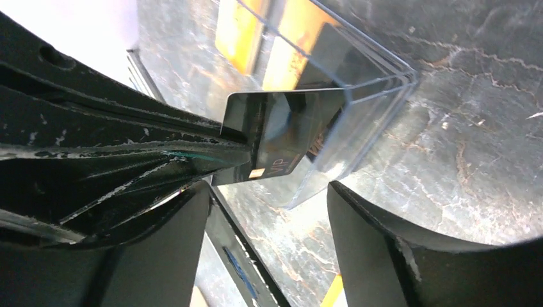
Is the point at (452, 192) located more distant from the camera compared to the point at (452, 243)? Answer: yep
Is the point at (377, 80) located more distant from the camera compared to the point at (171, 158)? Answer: yep
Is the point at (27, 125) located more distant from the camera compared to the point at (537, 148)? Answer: nope
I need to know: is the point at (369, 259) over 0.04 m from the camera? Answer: yep
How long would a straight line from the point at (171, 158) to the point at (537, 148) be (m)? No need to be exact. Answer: ~0.16 m
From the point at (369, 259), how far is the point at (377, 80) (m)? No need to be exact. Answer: ~0.11 m
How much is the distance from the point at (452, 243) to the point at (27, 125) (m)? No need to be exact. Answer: ~0.11 m
